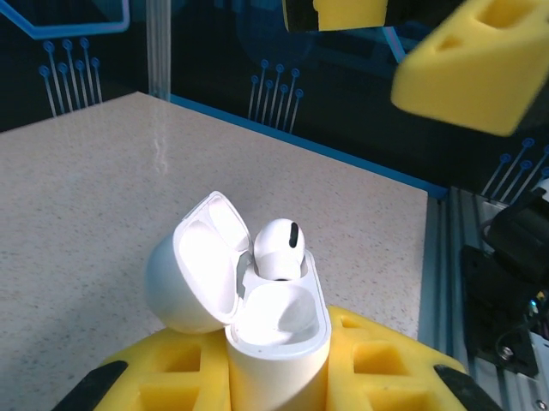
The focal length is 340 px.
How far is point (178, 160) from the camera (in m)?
0.586
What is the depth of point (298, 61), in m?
0.696
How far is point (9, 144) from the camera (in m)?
0.536
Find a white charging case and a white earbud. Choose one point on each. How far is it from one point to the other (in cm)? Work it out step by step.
White charging case: at (204, 287), depth ≈ 6.0 cm
White earbud: at (279, 246), depth ≈ 9.3 cm
Offset in the image plane ≈ 1.4 cm
Depth offset = 9.3 - 6.0 = 3.3 cm
Distance = √(offset in the image plane² + depth offset²) = √(1.4² + 3.3²) = 3.6 cm
